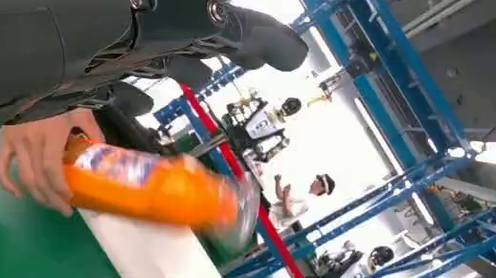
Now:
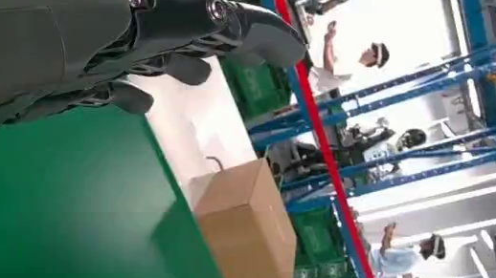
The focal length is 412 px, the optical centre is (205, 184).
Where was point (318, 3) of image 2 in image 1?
[261, 153]
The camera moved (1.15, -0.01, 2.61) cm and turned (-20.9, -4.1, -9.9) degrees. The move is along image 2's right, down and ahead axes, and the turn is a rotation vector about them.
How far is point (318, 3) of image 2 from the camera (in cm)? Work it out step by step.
Same point in image 1: (261, 153)
Lens distortion: small
Corrected for the turn = (261, 153) rotated by (20.9, 4.1, 9.9) degrees = (318, 4)
Shift in y = 4 - 3 = 1 px, too small to triangulate
Depth by eye ≈ 358.1 cm
